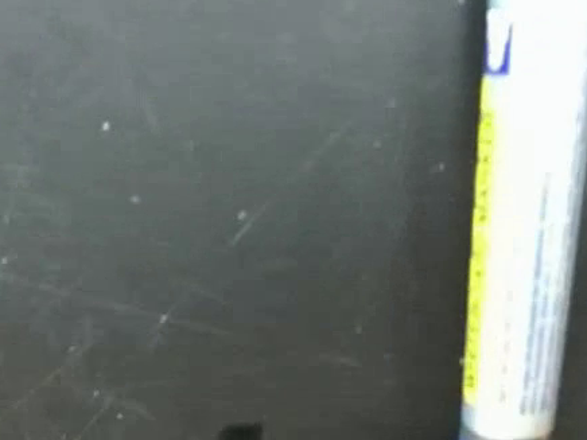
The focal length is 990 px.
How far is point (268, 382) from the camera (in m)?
0.198
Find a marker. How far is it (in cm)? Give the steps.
Pixel: (528, 209)
Edge pixels: (469, 256), (575, 264)
Size in pixels = √((575 - 469)² + (264 - 256)²) = 106 px
True size ≈ 1.9 cm
Distance from the camera = focal length · true size / size in pixels = 990 · 1.9 / 106 = 17.7 cm
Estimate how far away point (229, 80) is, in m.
0.173
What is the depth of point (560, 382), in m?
0.196
